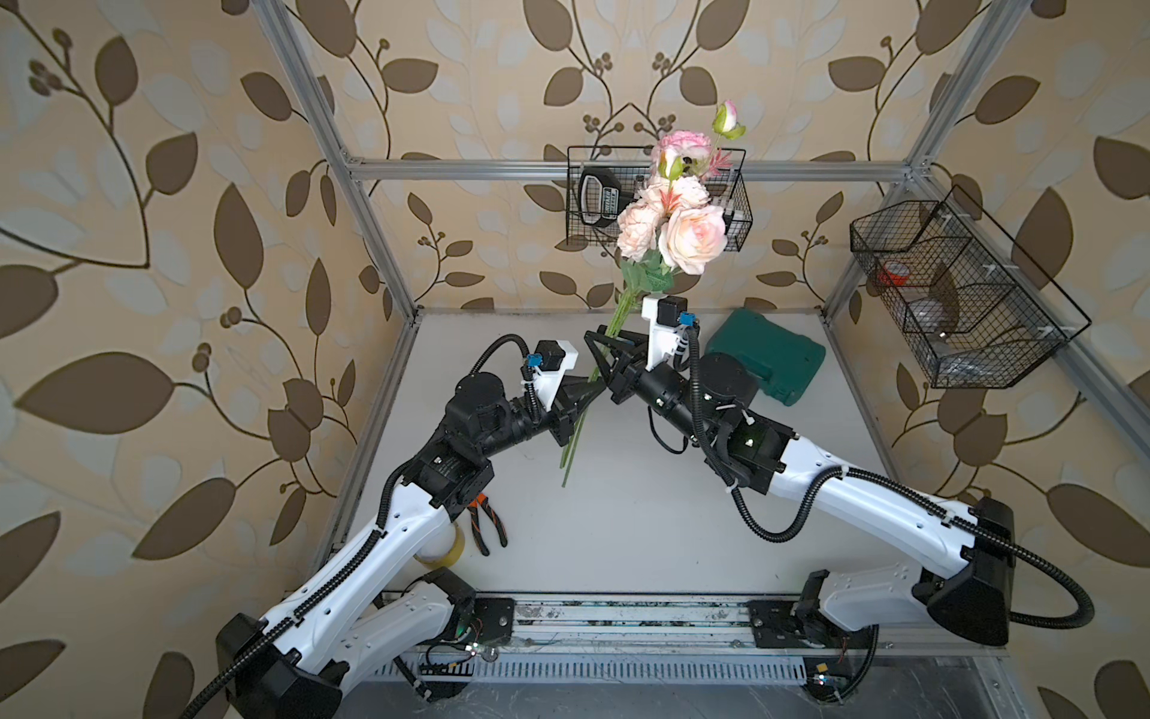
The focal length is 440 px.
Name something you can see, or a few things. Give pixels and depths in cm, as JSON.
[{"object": "red small object in basket", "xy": [883, 275], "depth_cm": 83.4}, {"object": "clear plastic bag in basket", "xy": [928, 315], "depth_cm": 81.1}, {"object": "green plastic tool case", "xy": [798, 360], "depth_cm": 105.1}, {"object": "yellow tape roll", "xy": [452, 556], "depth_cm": 80.5}]
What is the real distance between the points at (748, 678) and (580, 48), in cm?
109.7
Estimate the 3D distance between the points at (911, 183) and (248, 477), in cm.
135.5
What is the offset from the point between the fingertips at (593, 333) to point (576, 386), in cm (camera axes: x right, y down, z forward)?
-2.4, 7.4, 0.3
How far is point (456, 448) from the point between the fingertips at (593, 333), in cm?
23.7
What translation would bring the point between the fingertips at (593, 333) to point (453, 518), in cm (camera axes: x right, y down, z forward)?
-16.5, 22.3, -10.0
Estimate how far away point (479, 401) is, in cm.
50.2
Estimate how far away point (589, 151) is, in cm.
91.9
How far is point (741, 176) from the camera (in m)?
0.91
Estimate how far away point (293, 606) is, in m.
0.41
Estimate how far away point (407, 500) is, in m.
0.49
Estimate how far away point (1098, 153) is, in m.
0.61
